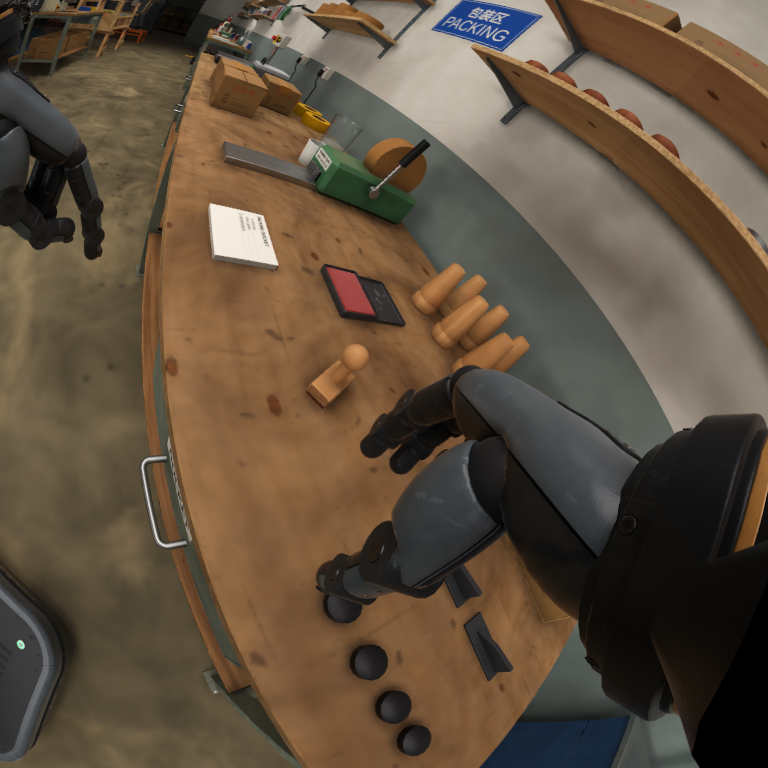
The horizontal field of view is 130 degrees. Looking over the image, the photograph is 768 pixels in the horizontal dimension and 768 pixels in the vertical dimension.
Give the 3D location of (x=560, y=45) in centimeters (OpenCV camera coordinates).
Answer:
(54.9, -105.3, 55.8)

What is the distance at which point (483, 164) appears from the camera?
82.0 centimetres

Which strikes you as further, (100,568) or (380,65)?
(380,65)

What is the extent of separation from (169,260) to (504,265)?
0.76 meters

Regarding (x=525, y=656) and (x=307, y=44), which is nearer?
(x=525, y=656)

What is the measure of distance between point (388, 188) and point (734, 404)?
0.97 m

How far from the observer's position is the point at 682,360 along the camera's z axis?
50.9 centimetres

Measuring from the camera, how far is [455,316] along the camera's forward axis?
61.2cm

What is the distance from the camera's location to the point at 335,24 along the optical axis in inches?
46.87

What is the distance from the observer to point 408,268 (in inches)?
30.74

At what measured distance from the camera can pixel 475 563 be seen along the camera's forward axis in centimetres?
38.4

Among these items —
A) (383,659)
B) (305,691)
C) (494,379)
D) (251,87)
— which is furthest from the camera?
(251,87)

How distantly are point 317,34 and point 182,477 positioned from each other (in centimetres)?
312.3

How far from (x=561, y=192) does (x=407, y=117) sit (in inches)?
28.70

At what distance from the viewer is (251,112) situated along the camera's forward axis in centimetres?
80.2

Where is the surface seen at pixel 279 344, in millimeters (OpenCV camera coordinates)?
(-126, -48, 392)

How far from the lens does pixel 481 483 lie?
8.0cm

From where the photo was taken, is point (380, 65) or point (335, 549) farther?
point (380, 65)

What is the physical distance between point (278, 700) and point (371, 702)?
89 millimetres

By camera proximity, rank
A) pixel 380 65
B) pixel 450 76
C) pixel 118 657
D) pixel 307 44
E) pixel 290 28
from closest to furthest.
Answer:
pixel 118 657
pixel 450 76
pixel 380 65
pixel 307 44
pixel 290 28

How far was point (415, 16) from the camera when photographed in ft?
3.01

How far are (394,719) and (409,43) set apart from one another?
2011 mm

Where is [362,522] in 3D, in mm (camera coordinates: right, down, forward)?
(-22, 142, 326)
